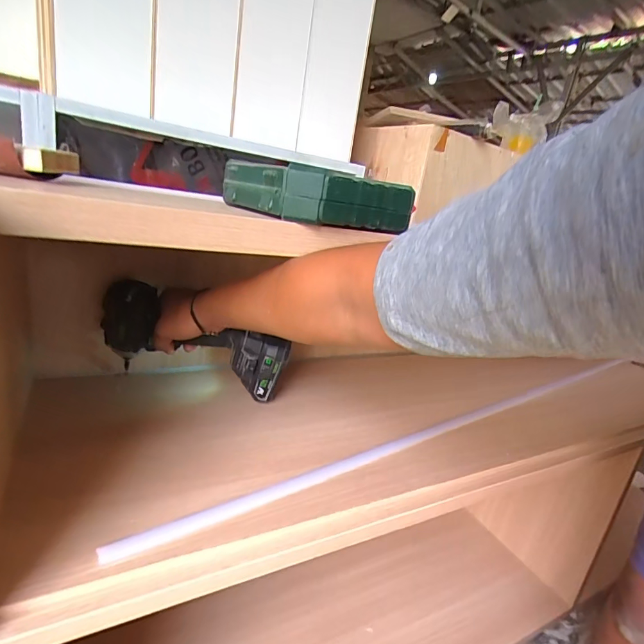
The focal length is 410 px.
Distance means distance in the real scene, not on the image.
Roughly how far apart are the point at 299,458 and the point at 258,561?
0.136 meters

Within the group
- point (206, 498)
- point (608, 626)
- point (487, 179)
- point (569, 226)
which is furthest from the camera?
point (487, 179)

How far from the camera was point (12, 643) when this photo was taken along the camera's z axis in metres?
0.269

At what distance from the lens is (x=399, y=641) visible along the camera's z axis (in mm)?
687

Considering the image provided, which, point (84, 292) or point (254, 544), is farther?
point (84, 292)

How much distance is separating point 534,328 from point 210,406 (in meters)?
0.456

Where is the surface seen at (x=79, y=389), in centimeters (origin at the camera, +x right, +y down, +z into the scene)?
(-33.2, 9.2, 55.8)

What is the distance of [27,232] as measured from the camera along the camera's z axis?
26.2 centimetres

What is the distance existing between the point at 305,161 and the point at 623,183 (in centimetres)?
63.6

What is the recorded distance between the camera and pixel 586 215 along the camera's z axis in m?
0.168

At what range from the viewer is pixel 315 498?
42.0 centimetres

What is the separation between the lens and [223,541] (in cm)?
35.3

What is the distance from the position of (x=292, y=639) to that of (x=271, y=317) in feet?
1.930

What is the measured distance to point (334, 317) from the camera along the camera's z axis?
0.320 metres

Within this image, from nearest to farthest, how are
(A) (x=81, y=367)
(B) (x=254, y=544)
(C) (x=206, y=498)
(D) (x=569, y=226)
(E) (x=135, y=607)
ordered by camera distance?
(D) (x=569, y=226) < (E) (x=135, y=607) < (B) (x=254, y=544) < (C) (x=206, y=498) < (A) (x=81, y=367)

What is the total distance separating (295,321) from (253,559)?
8.19 inches

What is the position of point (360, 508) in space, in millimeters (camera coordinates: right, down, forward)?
(40, 191, 417)

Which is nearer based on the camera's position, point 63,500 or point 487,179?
point 63,500

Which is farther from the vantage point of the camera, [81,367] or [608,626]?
[81,367]

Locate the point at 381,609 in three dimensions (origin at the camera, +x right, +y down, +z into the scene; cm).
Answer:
(10.6, 51.4, 72.9)

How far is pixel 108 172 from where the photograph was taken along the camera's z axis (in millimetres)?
645

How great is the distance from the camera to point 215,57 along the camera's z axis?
0.977 meters

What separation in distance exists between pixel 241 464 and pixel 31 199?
12.52 inches
